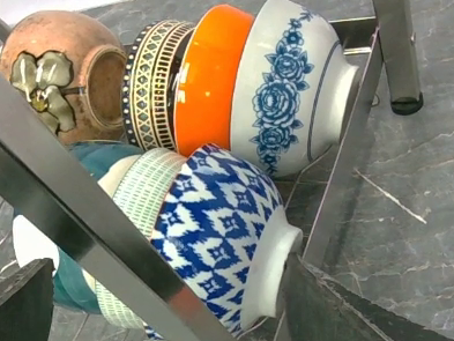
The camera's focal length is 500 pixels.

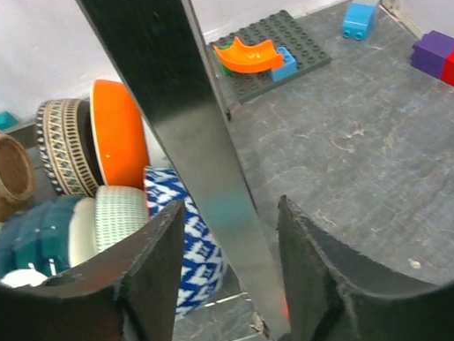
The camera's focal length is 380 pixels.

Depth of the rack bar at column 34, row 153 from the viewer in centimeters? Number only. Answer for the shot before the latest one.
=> 8.6
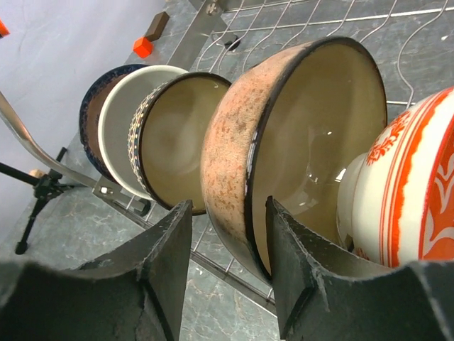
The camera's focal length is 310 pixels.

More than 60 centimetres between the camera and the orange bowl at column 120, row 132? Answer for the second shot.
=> no
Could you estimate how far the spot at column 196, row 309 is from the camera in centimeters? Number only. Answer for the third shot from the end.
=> 13.8
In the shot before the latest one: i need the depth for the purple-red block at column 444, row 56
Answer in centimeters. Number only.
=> 40.0
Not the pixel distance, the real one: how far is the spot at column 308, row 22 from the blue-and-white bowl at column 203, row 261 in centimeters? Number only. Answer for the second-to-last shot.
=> 41.6
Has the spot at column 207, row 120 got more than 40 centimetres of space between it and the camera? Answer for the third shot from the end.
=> no
